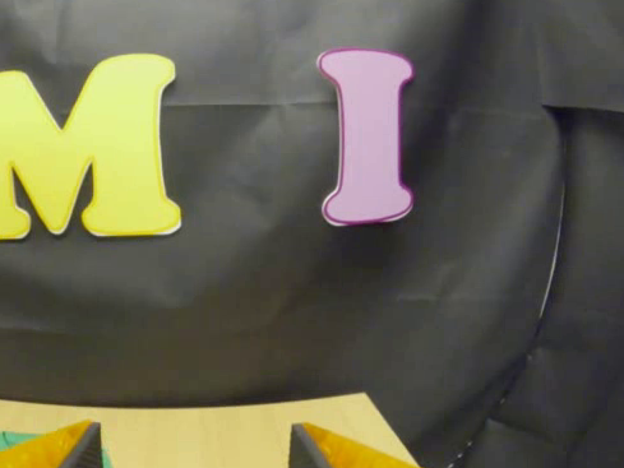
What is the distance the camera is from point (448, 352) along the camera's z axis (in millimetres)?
799

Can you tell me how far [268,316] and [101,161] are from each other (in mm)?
393

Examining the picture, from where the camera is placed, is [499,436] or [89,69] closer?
[89,69]

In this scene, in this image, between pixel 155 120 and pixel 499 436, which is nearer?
pixel 155 120

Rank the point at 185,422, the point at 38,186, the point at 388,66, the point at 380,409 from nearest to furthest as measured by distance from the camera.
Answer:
the point at 38,186 < the point at 185,422 < the point at 388,66 < the point at 380,409

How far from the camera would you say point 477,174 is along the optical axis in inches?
30.04

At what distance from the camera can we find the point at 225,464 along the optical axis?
1.655ft

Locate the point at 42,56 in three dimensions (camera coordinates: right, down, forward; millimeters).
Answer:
(-413, -344, 504)

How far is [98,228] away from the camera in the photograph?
0.564 metres

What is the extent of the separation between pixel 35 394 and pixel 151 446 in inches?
10.37

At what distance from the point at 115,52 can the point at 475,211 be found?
72.3 cm

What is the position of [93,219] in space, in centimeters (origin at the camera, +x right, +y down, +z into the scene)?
(-32.9, -2.7, 56.0)

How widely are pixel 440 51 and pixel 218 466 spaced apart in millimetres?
897

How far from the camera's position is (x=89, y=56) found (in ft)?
1.740

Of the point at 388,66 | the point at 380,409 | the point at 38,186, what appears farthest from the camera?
the point at 380,409

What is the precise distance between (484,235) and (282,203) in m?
0.430

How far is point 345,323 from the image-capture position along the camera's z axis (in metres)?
0.716

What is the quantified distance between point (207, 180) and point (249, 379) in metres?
0.399

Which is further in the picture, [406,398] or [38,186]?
[406,398]

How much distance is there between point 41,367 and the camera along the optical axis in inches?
22.01

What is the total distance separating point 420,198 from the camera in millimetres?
724

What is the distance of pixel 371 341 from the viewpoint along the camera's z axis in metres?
0.740

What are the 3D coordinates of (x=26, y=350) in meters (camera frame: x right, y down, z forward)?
(-0.474, 0.229, 0.545)
